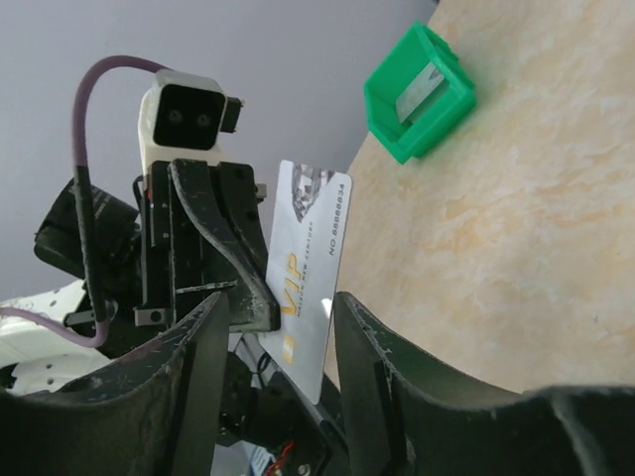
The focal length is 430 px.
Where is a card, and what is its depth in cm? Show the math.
Pixel: (310, 269)
Endpoints: (290, 376), (316, 170)
Size in the image = √((316 − 290)² + (376 − 170)²) = 208 px
Physical size ≈ 8.2 cm
Depth = focal length × physical size / size in the image = 430 × 8.2 / 208 = 17.0 cm
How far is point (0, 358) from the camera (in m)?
0.413
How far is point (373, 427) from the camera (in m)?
0.074
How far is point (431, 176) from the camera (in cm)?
53.7
